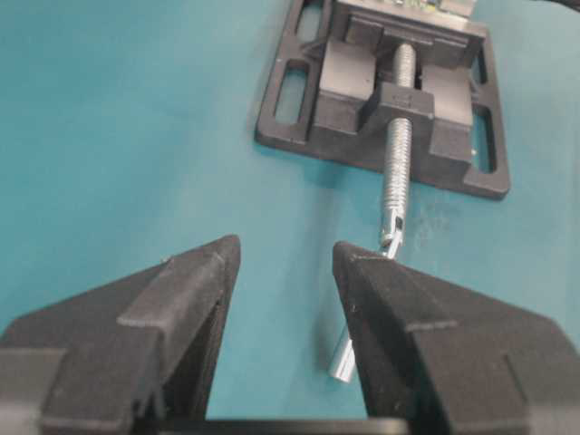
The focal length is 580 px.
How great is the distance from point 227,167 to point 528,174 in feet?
0.682

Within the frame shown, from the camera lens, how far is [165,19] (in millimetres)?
425

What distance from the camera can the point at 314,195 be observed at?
349mm

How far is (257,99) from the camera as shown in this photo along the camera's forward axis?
39.1 cm

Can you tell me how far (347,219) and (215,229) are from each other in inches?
3.12

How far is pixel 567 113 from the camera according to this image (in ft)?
1.461

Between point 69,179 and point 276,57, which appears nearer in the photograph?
point 69,179

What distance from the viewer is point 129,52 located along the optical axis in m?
0.396

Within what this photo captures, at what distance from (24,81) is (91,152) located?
0.074 metres

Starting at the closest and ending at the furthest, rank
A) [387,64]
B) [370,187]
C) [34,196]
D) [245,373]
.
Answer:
[245,373] < [34,196] < [370,187] < [387,64]

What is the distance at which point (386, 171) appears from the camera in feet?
1.037

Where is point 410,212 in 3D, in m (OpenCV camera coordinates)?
(0.081, -0.001, 0.357)

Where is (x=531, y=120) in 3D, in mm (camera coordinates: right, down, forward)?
(189, -71, 432)

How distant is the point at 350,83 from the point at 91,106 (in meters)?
0.165

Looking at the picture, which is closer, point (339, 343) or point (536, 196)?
point (339, 343)

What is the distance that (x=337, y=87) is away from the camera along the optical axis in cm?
37.3

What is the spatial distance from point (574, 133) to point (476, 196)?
0.396 ft

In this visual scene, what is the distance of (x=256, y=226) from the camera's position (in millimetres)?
327

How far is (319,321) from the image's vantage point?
0.980 ft

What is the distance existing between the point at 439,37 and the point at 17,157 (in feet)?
0.923

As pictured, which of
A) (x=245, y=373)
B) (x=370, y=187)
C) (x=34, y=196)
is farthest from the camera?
(x=370, y=187)

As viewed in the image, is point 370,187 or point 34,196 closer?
point 34,196

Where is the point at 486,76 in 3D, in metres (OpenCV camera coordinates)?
(0.162, -0.108, 0.450)
